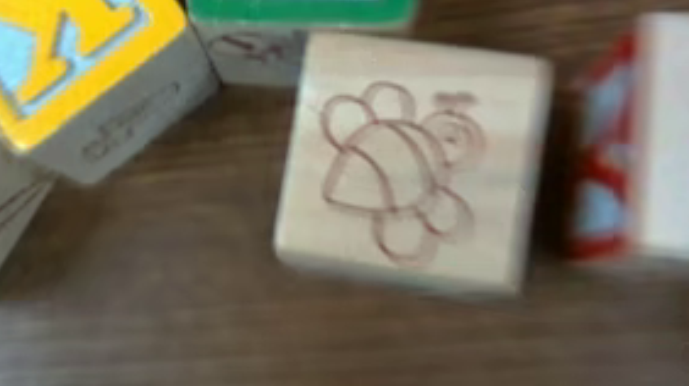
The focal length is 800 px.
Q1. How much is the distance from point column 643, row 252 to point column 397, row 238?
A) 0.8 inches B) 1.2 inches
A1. B) 1.2 inches

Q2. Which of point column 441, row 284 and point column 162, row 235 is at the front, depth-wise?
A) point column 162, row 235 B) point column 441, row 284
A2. B) point column 441, row 284

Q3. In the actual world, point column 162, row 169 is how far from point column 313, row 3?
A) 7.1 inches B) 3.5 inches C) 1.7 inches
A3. C) 1.7 inches

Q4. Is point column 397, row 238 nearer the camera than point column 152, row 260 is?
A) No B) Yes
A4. B) Yes

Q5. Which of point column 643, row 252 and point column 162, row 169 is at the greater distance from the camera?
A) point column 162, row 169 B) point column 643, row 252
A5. A) point column 162, row 169

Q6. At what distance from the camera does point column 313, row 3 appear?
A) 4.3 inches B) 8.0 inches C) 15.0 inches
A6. A) 4.3 inches

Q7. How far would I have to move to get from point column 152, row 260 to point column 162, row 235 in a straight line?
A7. 0.2 inches.

